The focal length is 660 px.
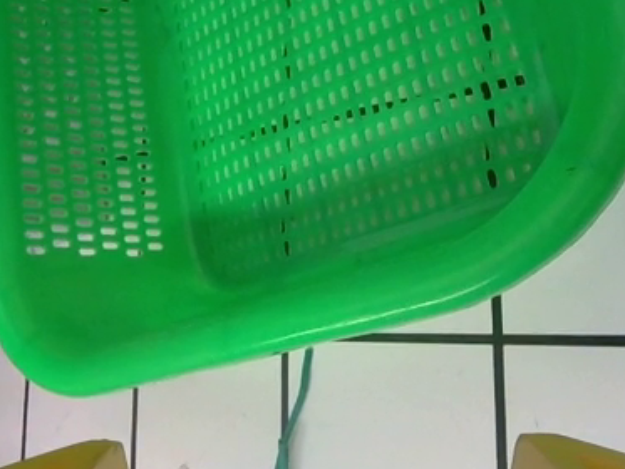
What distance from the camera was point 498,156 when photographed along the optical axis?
25.7 cm

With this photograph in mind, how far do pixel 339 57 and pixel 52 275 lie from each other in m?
0.160

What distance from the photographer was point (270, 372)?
30.9 centimetres

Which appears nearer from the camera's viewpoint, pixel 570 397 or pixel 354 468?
pixel 570 397

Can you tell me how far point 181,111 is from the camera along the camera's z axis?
353mm

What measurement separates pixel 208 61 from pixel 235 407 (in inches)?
7.02

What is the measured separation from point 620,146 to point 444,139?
12.5 centimetres

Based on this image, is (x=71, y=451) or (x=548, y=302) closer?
(x=71, y=451)

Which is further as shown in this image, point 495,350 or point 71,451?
point 495,350

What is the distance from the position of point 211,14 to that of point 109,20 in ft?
0.182

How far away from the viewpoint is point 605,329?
232 mm

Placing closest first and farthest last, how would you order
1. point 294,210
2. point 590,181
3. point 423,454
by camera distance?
point 590,181 → point 423,454 → point 294,210

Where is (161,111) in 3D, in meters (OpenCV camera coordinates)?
(-0.081, -0.066, 0.354)

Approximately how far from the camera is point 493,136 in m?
0.259

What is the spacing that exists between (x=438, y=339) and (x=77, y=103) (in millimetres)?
206

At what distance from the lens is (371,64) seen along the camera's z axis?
0.293m

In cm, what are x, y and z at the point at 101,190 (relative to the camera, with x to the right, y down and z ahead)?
(-10.2, -2.2, 31.9)

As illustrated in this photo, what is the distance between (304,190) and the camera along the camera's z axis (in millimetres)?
306

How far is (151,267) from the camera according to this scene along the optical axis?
32.2cm

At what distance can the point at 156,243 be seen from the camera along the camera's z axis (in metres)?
0.332

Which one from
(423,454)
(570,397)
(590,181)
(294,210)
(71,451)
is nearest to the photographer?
(71,451)

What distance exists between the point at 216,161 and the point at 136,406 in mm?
139

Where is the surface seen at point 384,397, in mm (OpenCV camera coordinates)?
(30, 68, 276)
